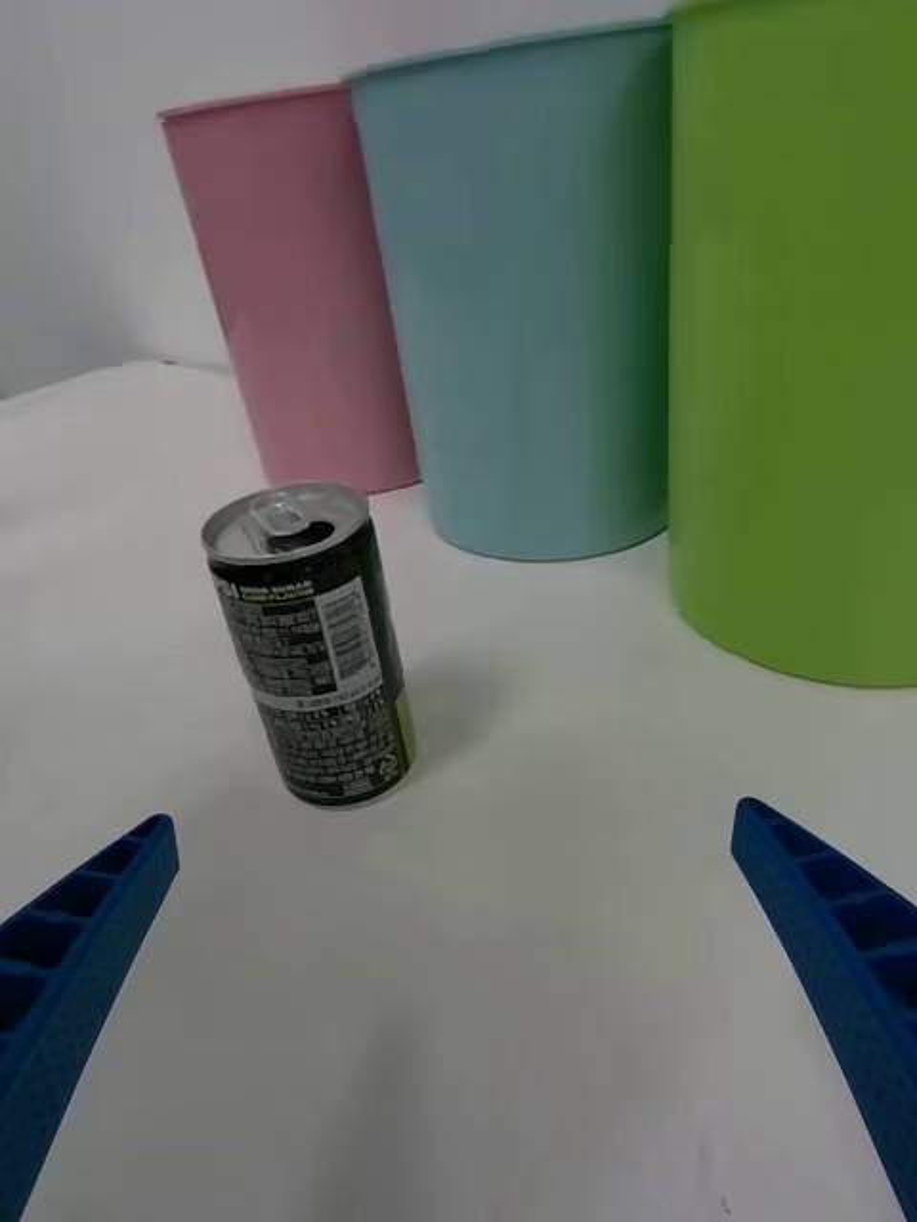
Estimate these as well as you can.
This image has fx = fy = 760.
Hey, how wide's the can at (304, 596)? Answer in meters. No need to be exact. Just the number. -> 0.05
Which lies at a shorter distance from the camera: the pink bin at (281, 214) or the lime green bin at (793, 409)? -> lime green bin
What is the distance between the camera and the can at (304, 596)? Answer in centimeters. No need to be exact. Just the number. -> 22
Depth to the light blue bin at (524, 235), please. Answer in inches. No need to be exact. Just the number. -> 12
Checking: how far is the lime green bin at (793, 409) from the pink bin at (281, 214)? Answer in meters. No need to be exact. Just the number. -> 0.29
